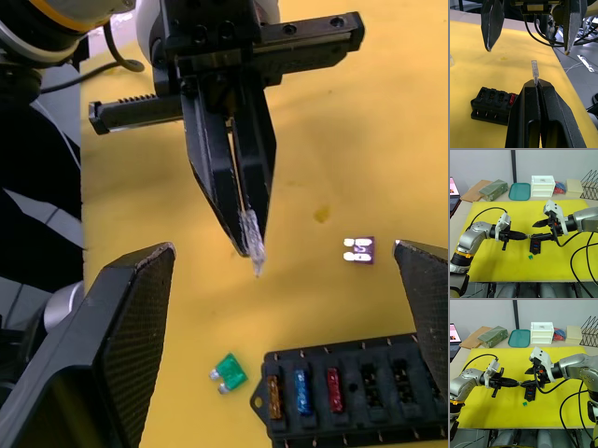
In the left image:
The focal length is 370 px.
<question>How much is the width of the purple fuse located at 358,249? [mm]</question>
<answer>16 mm</answer>
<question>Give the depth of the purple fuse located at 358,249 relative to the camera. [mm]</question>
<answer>227 mm</answer>
